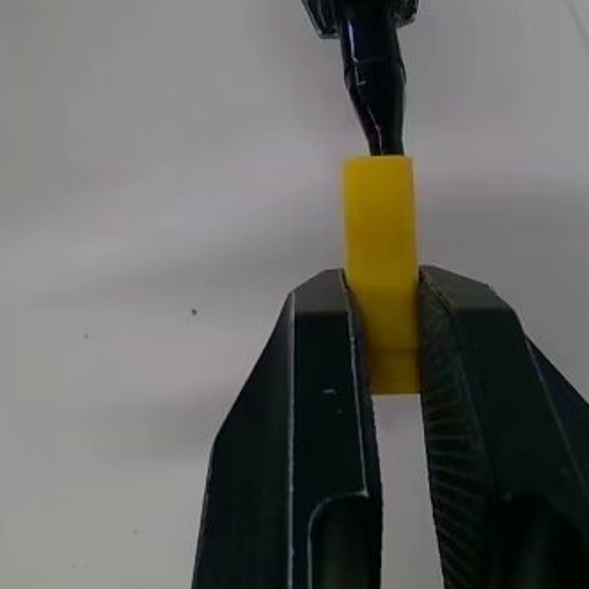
> Can you estimate how long the cap at (378, 245) is?
3 centimeters.
> The cap at (378, 245) is how far from the camera?
a: 16 centimeters b: 9 centimeters
b: 9 centimeters
